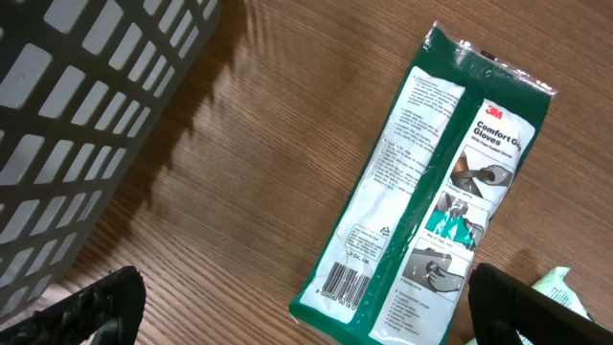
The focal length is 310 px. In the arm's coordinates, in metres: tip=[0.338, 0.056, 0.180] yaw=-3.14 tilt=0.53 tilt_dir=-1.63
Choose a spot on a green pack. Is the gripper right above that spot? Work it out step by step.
Green pack: pixel (377, 297)
Spot straight below the gripper: (299, 225)
Gap right in the image ≈ 0.069 m
Gap up in the image ≈ -0.061 m
Image right, in the arm's axes = (cos(yaw), sin(yaw)) = (cos(-3.14), sin(-3.14)) = (-1.000, -0.002)
Image up, in the arm's axes = (-sin(yaw), cos(yaw)) = (0.002, -1.000)
Move = gap right · image right + gap up · image up = 0.069 · (-1.000, -0.002) + (-0.061) · (0.002, -1.000) = (-0.069, 0.061) m
New position = tip + move = (0.338, 0.056) + (-0.069, 0.061) = (0.269, 0.117) m
Length of the move = √((-0.069)² + 0.061²) = 0.092 m
Lined up (within 0.02 m)? 0.092 ≥ 0.02, so no
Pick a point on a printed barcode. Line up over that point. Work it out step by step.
Printed barcode: pixel (346, 286)
Spot straight below the gripper: (299, 225)
Gap right in the image ≈ 0.041 m
Gap up in the image ≈ -0.051 m
Image right, in the arm's axes = (cos(yaw), sin(yaw)) = (cos(-3.14), sin(-3.14)) = (-1.000, -0.002)
Image up, in the arm's axes = (-sin(yaw), cos(yaw)) = (0.002, -1.000)
Move = gap right · image right + gap up · image up = 0.041 · (-1.000, -0.002) + (-0.051) · (0.002, -1.000) = (-0.041, 0.051) m
New position = tip + move = (0.338, 0.056) + (-0.041, 0.051) = (0.297, 0.107) m
Length of the move = √((-0.041)² + 0.051²) = 0.065 m
Lined up before moving (within 0.02 m)? 0.065 ≥ 0.02, so no
